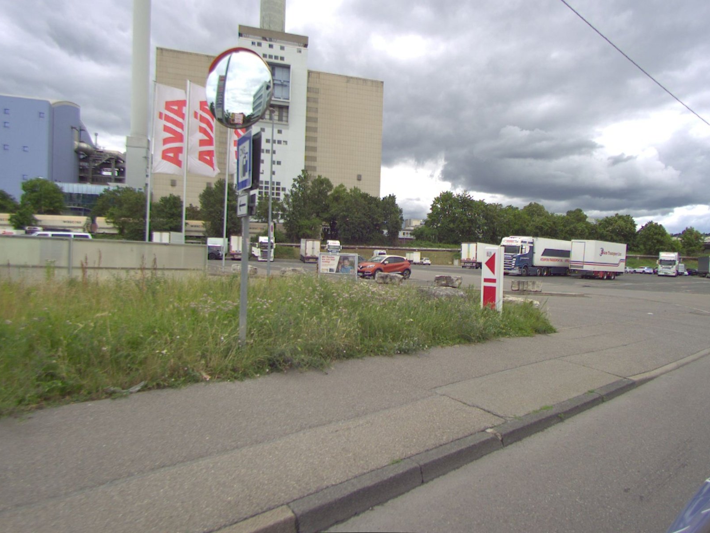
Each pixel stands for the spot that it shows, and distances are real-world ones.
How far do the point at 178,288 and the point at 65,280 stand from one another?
241cm

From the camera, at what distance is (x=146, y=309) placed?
623 centimetres

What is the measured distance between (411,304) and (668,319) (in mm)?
8922

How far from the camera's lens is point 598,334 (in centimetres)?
858

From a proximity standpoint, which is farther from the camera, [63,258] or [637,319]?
[637,319]

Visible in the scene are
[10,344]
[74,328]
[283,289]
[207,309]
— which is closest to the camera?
[10,344]

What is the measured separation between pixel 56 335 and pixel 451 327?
5149 mm

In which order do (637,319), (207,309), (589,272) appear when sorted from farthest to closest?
1. (589,272)
2. (637,319)
3. (207,309)

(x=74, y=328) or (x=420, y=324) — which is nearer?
(x=74, y=328)

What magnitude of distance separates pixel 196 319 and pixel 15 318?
1.76 meters

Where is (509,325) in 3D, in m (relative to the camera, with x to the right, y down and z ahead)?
(2.74, 1.00, 7.74)

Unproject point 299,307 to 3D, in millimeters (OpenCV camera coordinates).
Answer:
(-741, 527, 5963)

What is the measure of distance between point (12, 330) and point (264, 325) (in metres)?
2.42

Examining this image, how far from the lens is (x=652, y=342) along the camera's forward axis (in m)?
8.21

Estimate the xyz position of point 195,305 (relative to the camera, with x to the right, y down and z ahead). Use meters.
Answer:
(-2.31, 0.54, 6.44)

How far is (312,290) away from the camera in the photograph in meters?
7.48

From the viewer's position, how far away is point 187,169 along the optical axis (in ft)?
80.1

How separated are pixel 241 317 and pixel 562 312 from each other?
9812mm

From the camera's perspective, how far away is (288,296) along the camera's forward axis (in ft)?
21.9

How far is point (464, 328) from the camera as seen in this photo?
22.6ft

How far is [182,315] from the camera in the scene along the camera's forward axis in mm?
4930

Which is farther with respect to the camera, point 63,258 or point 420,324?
point 63,258

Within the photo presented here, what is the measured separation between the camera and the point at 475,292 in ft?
31.9
